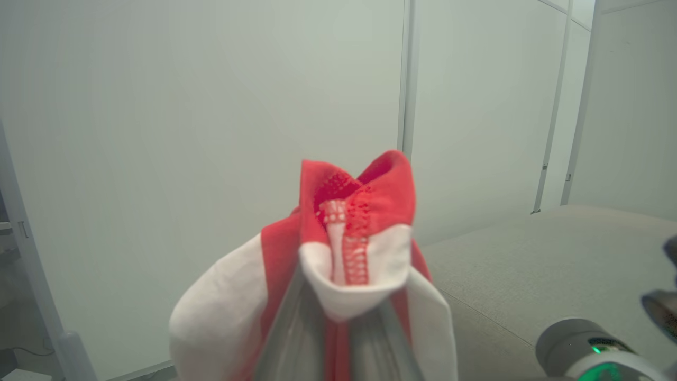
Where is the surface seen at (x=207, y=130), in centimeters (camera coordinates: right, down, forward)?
(-30.7, -16.6, 59.6)

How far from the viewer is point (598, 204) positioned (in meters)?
1.214

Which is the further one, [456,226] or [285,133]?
[456,226]

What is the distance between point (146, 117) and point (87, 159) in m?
0.140

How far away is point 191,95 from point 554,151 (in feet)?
5.559

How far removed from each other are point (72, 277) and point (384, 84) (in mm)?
943

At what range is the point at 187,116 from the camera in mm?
570

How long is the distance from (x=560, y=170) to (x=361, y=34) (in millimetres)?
1333

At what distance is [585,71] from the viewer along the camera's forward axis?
3.966 ft

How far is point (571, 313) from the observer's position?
1.386 feet

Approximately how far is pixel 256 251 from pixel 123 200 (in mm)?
629

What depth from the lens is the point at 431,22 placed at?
83.0cm

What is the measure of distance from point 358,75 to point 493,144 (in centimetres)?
76.0

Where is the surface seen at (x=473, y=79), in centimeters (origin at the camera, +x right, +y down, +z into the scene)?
(51.7, -47.6, 98.5)

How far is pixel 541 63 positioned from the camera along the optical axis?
1165 mm

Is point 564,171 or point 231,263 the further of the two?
point 564,171

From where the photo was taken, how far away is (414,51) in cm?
83.2

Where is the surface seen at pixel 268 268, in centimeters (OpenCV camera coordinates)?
(-2.4, 2.3, 8.9)

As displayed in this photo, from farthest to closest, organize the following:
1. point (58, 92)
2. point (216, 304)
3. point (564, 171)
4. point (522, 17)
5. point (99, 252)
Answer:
point (564, 171)
point (522, 17)
point (99, 252)
point (58, 92)
point (216, 304)

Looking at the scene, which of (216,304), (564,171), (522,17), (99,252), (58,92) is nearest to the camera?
(216,304)

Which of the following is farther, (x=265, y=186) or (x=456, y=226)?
(x=456, y=226)

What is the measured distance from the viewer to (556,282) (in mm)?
499

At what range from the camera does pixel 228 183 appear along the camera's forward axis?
2.123 feet
